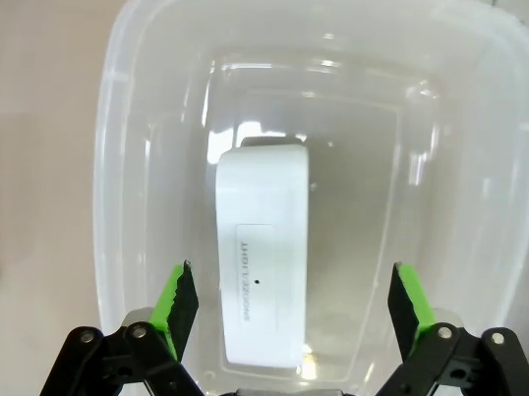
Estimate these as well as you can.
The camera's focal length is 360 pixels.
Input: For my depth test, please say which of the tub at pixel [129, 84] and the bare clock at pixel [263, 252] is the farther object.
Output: Of the tub at pixel [129, 84] and the bare clock at pixel [263, 252], the more remote from the camera is the bare clock.
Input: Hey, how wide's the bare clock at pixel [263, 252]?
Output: Edge to edge, the bare clock at pixel [263, 252] spans 1.8 inches.
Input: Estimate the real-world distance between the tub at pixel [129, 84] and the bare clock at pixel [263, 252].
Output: A straight line from the tub at pixel [129, 84] to the bare clock at pixel [263, 252] would be 4.2 inches long.
